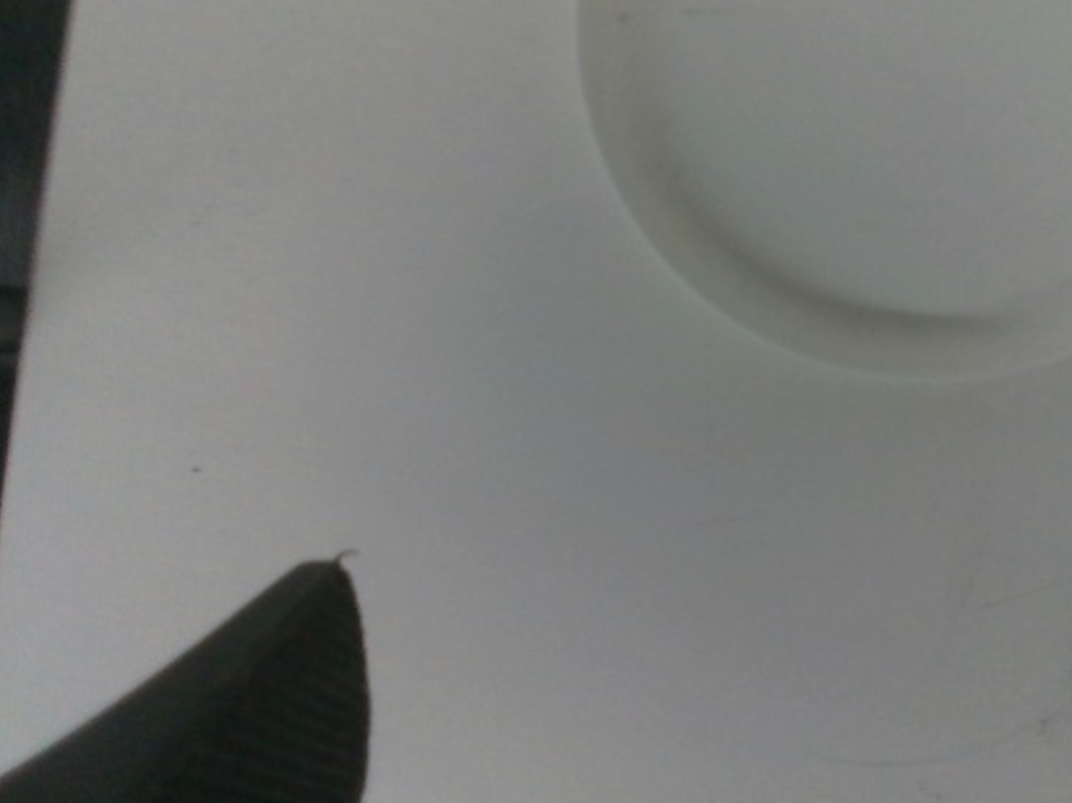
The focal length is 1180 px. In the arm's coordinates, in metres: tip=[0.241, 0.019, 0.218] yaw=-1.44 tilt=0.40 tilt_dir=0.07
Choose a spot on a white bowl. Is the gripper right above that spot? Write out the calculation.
White bowl: at (935, 105)
Where the gripper would land: (696, 459)
Offset right in the picture ≈ 0.068 m
Offset up in the picture ≈ 0.090 m
Picture right, in the arm's axes = (cos(yaw), sin(yaw)) = (cos(-1.44), sin(-1.44)) = (0.130, -0.991)
Picture up, in the arm's axes = (-sin(yaw), cos(yaw)) = (0.991, 0.130)
Move = offset right × picture right + offset up × picture up = 0.068 × (0.130, -0.991) + 0.090 × (0.991, 0.130) = (0.098, -0.056) m
New position = tip + move = (0.241, 0.019) + (0.098, -0.056) = (0.339, -0.037) m
Length of the move = √(0.098² + (-0.056)²) = 0.113 m
Lined up (within 0.02 m)? 0.113 ≥ 0.02, so no
